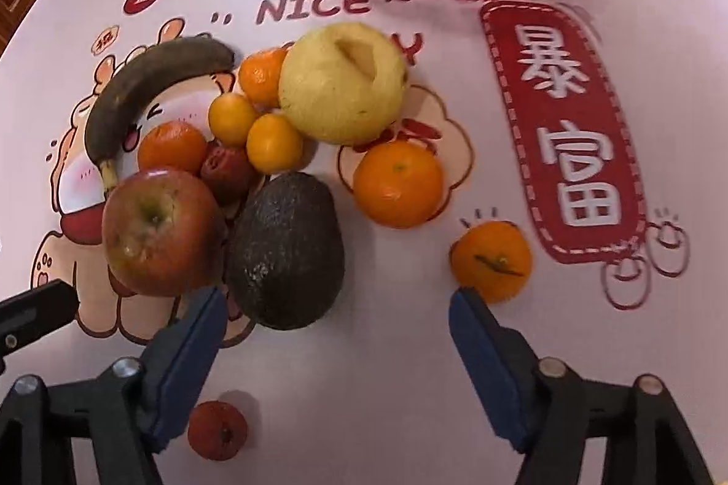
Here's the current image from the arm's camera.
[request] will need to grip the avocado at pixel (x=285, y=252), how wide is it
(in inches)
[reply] Around 2 in across.
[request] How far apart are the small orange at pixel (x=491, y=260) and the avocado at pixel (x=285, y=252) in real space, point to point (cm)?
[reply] Straight line: 9 cm.
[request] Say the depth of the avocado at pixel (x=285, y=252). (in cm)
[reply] About 15 cm from the camera.
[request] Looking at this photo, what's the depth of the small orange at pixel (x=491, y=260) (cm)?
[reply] It's roughly 16 cm from the lens.
